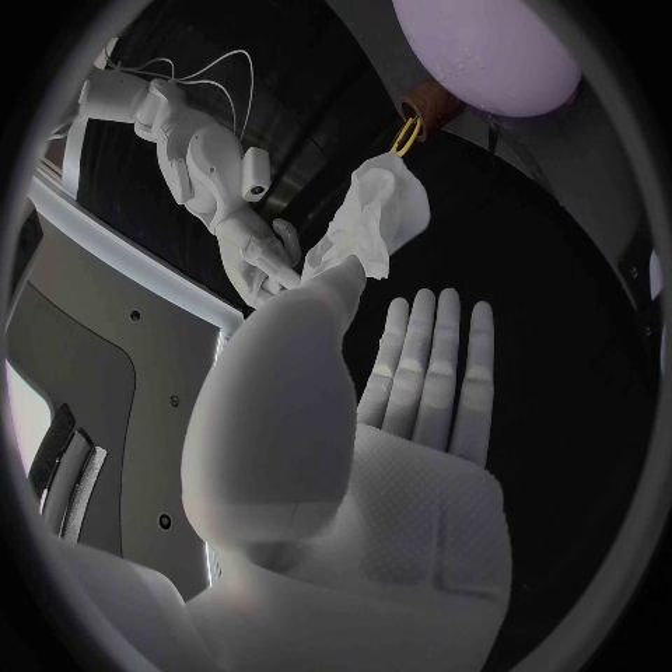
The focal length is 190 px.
Q: Estimate depth: the surface at 391,130. In centimetres, please.
A: ~81.4 cm
Q: From the camera, how far is the surface at 413,268, in centimetres?
A: ~62.9 cm
Q: What's the depth of the surface at 427,283 in this frame, in centimetres?
A: ~58.1 cm
